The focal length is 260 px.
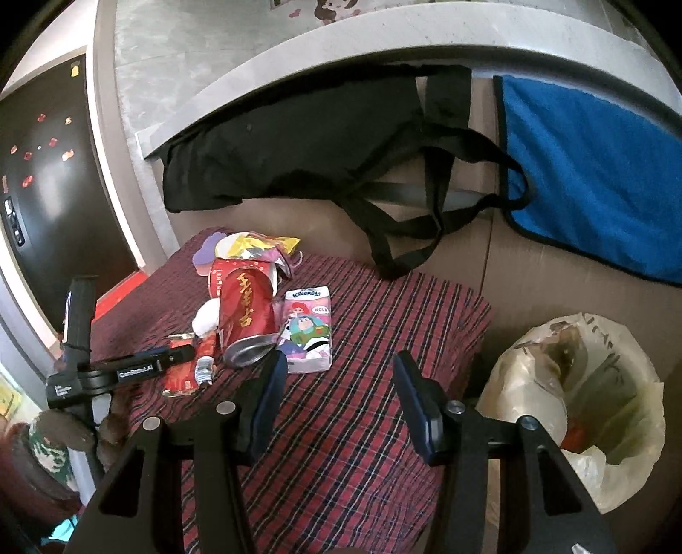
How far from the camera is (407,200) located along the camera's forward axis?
29.5 centimetres

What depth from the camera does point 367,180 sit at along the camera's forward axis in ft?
0.957

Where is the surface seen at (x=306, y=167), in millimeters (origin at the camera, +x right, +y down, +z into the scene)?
(-42, -154, 307)

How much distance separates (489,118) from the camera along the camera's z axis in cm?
18.2

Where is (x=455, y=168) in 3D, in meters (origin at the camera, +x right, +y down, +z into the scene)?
(0.122, -0.127, 0.236)

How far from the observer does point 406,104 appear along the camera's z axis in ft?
0.703

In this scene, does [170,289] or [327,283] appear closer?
[327,283]

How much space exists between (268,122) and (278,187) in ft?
0.337

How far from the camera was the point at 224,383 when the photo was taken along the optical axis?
24.3 centimetres

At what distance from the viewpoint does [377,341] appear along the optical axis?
26.6cm

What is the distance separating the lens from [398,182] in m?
0.286

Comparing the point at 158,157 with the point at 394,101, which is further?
the point at 158,157

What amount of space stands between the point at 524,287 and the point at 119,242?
2451mm

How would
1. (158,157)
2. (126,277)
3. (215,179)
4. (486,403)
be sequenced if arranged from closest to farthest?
(486,403), (215,179), (158,157), (126,277)

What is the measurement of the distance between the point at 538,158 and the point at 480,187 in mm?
76

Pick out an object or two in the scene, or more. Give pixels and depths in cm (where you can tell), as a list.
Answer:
- lined bin [588, 409]
- dented red can [247, 315]: 23.3 cm
- cartoon tissue pack [307, 333]: 25.4 cm

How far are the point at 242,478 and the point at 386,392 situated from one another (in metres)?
0.146

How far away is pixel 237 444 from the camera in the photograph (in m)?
0.061
